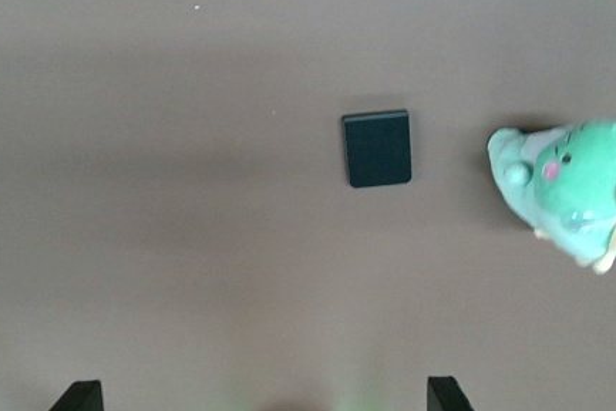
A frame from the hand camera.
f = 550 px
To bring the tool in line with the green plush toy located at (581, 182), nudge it right.
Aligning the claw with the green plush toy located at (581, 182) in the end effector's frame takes 246mm right and 30mm up.
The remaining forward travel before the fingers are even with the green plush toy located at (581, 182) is 296mm.
